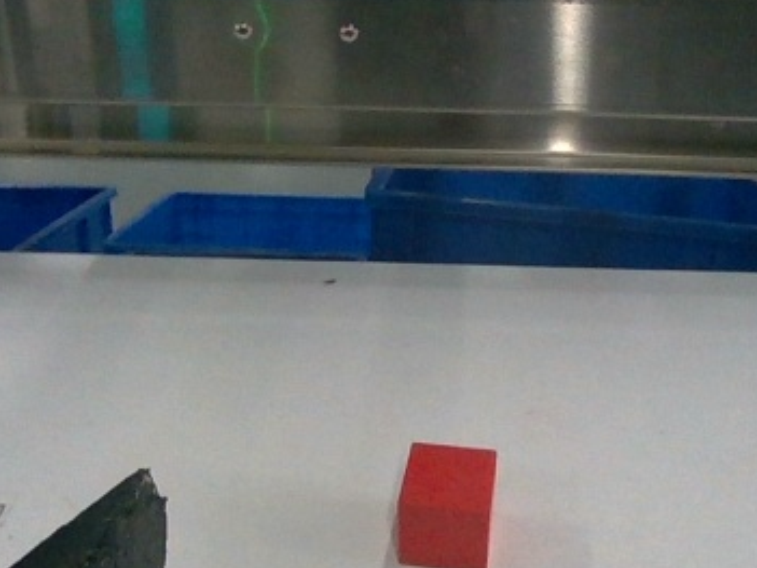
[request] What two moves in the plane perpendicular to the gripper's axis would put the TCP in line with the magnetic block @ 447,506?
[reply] The sideways and vertical offset from the gripper's axis to the magnetic block @ 447,506 is 1.1 centimetres left and 15.4 centimetres down.
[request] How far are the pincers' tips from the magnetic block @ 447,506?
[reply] The magnetic block @ 447,506 lies roughly 22.9 centimetres from the fingertips.
